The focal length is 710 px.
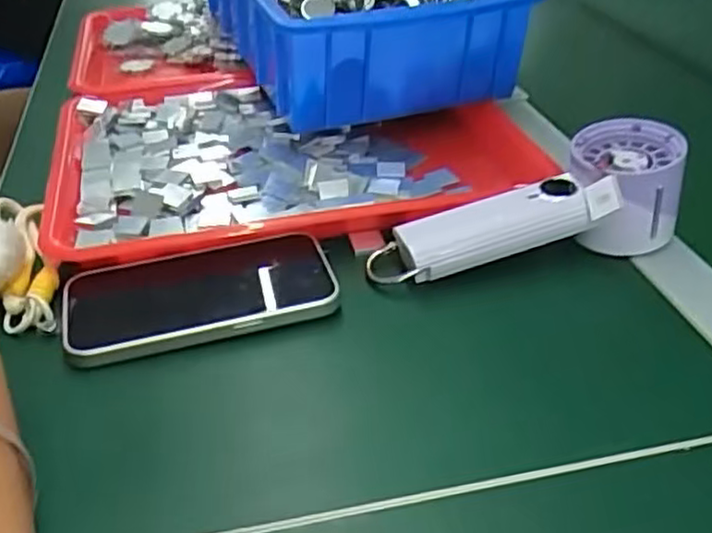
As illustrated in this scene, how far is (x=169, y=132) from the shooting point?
1.727 feet

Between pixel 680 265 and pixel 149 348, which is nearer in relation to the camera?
pixel 149 348

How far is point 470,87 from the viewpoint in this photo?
542 mm

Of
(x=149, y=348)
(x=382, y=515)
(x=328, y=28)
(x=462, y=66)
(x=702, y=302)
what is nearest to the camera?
(x=382, y=515)

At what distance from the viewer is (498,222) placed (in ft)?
1.34

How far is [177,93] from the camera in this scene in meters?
0.58

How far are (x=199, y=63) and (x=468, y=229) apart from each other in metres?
0.36

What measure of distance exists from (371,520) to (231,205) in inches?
9.43

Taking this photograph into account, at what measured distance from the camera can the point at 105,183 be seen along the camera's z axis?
1.598ft

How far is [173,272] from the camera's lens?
41.9 centimetres

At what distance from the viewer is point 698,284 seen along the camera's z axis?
16.42 inches

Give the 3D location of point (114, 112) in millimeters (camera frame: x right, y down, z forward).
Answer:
(-186, -119, 545)

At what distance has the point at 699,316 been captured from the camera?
398mm

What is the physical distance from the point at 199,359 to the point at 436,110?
0.900 ft

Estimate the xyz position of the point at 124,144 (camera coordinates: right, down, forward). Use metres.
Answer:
(-0.172, -0.091, 0.524)

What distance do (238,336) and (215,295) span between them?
3.3 cm

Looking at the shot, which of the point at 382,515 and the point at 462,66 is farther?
the point at 462,66

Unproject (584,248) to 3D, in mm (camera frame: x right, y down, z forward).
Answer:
(138, -11, 436)

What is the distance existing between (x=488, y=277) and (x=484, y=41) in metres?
0.19

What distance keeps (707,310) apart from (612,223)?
0.228ft

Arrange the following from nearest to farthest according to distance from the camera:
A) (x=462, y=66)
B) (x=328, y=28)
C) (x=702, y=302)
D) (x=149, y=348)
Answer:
1. (x=149, y=348)
2. (x=702, y=302)
3. (x=328, y=28)
4. (x=462, y=66)

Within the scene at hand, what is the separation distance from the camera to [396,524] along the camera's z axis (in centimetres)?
29.9

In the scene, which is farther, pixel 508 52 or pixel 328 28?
pixel 508 52
